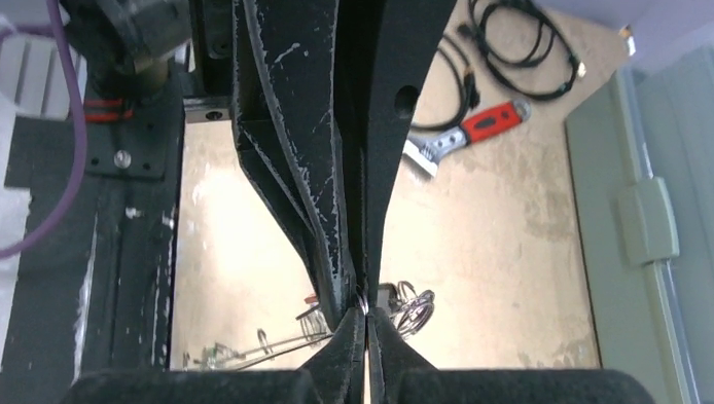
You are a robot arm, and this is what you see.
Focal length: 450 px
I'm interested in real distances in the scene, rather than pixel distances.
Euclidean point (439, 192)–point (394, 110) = 41.3 centimetres
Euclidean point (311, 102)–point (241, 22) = 2.9 centimetres
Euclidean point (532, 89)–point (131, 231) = 55.3 centimetres
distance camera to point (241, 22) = 12.0 centimetres
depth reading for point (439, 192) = 53.0 centimetres
